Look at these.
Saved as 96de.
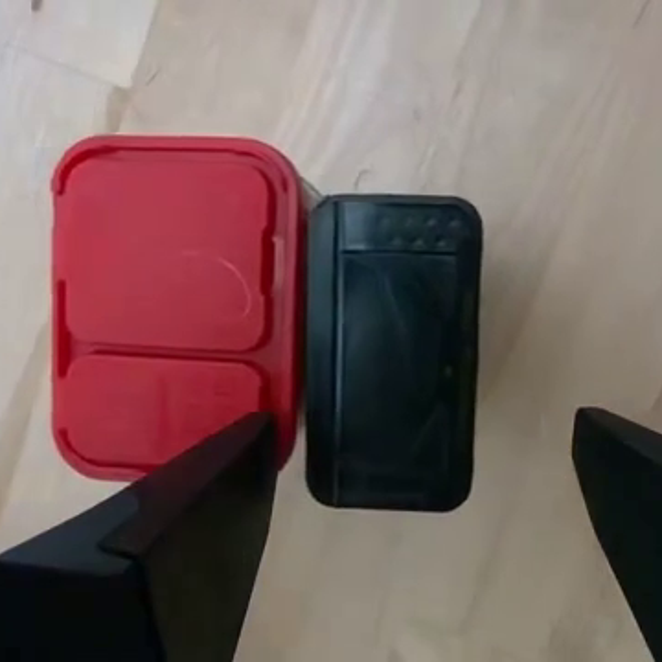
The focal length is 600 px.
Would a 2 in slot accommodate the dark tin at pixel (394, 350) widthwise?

yep

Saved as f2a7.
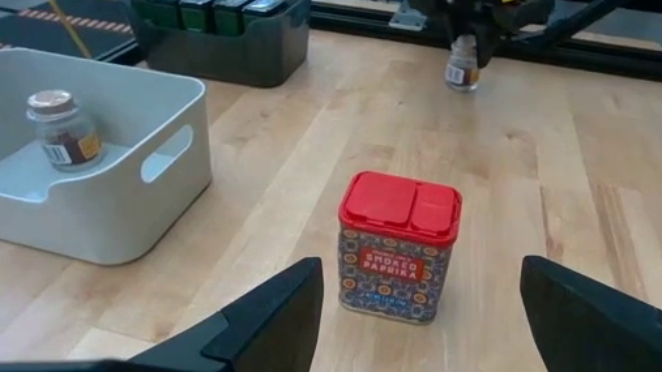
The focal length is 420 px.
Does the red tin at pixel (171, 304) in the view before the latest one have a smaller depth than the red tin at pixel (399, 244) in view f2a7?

yep

